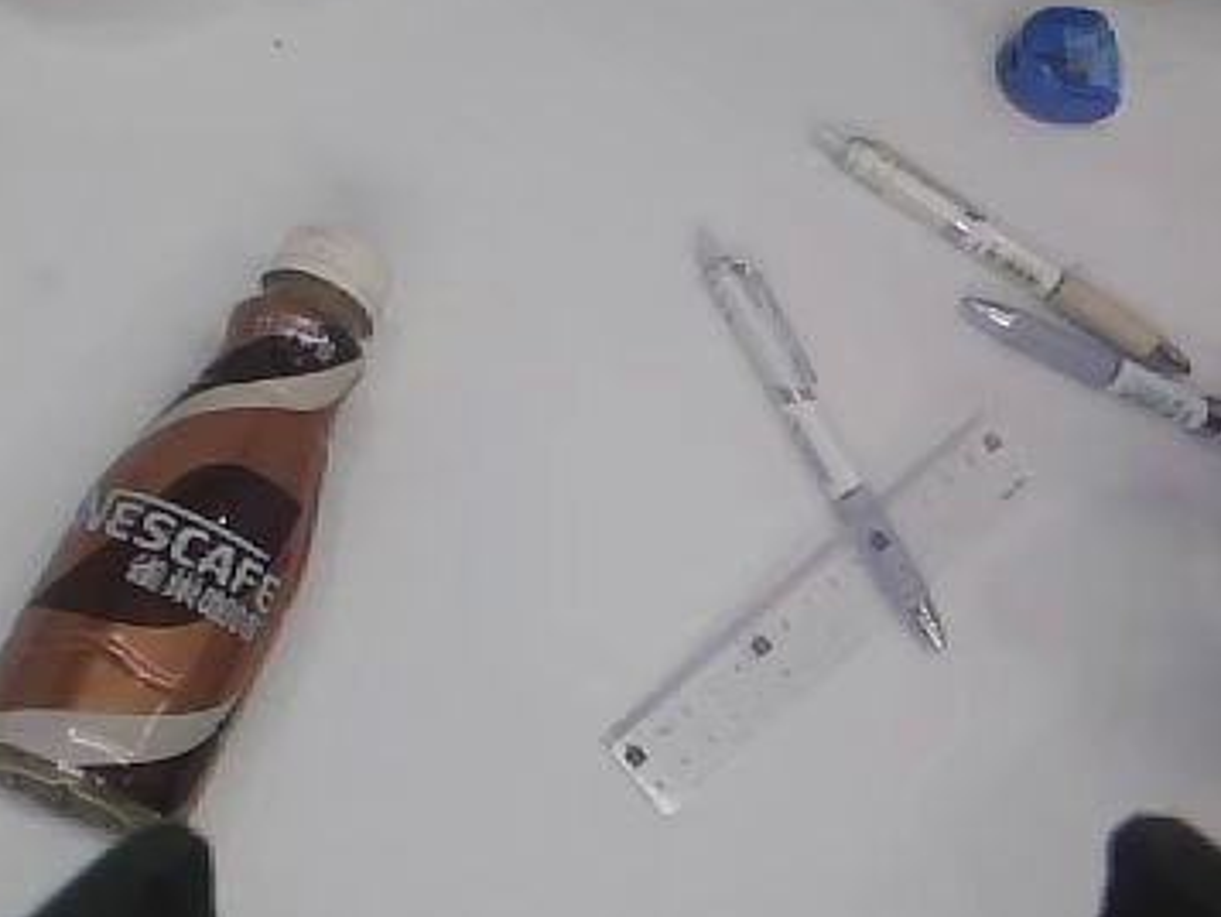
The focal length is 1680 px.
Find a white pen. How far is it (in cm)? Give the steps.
Position in the image: (873, 162)
Opposite edges: (823, 131), (1184, 372)
Span in the image = √((1184 - 823)² + (372 - 131)²) = 434 px
Actual span ≈ 14.4 cm
Depth = focal length · actual span / span in the image = 1680 · 14.4 / 434 = 55.7 cm
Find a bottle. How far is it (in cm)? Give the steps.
Position in the image: (104, 706)
Opposite edges: (106, 473), (302, 571)
Span in the image = √((302 - 106)² + (571 - 473)²) = 219 px
Actual span ≈ 5.3 cm
Depth = focal length · actual span / span in the image = 1680 · 5.3 / 219 = 40.7 cm
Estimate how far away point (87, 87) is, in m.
0.49
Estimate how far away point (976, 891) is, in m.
0.49
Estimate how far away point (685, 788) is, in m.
0.48
